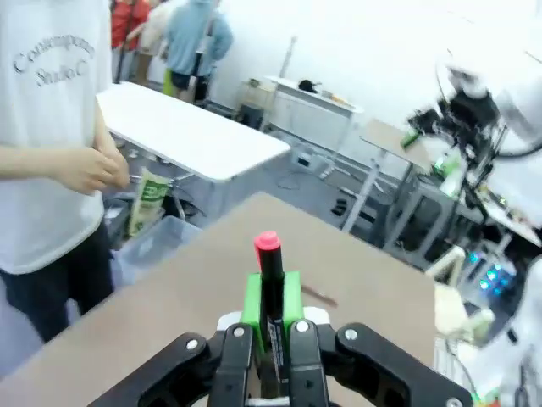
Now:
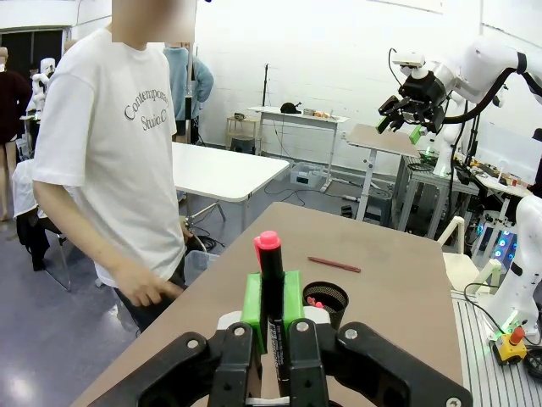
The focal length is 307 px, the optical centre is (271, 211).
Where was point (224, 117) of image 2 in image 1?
[239, 80]
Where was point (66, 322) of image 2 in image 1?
hidden
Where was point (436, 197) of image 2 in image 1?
[437, 212]
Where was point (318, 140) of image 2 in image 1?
[328, 124]
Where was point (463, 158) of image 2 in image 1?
[474, 180]
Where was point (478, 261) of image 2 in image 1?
[463, 289]
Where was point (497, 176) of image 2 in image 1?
[504, 209]
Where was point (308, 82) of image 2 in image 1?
[332, 64]
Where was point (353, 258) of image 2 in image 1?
[333, 283]
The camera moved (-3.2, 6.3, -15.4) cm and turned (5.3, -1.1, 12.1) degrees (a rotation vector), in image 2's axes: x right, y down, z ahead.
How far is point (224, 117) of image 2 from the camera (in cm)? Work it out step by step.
Match in image 1: (239, 80)
Lens distortion: too large to triangulate
Depth ≈ 473.7 cm
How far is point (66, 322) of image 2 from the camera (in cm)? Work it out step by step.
Match in image 1: hidden, so can't triangulate
Depth ≈ 148.2 cm
